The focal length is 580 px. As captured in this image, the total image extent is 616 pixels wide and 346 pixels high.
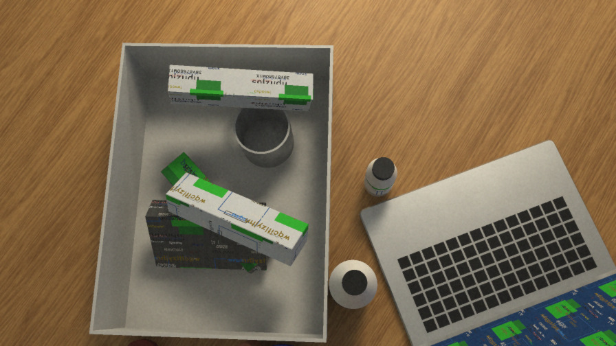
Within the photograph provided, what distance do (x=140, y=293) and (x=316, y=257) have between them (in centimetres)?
26.6

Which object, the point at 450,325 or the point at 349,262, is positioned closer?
the point at 349,262

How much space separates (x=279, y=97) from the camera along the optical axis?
778 millimetres

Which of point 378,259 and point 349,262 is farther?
point 378,259

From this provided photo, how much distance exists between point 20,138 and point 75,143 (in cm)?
9.1

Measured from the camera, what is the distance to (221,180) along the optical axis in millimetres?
887

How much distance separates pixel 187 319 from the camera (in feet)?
2.760

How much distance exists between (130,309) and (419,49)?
0.603 m

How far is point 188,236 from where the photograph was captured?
79.8 centimetres

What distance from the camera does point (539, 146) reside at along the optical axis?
34.25 inches

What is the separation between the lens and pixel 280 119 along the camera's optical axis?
882 millimetres

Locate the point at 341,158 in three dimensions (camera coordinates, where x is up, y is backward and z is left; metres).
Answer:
(0.022, -0.890, -0.052)

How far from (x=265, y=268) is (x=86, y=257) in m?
0.277

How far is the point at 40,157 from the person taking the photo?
91.1 centimetres

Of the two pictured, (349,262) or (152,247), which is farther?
(152,247)

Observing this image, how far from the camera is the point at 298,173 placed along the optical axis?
0.885 m

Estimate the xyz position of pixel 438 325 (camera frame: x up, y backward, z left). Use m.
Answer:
(-0.216, -0.817, -0.185)

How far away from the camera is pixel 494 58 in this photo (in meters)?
0.918

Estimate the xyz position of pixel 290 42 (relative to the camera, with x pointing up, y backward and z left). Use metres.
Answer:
(0.213, -0.938, 0.029)

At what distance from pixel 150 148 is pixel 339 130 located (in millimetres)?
299

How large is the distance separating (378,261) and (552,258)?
25.0 centimetres
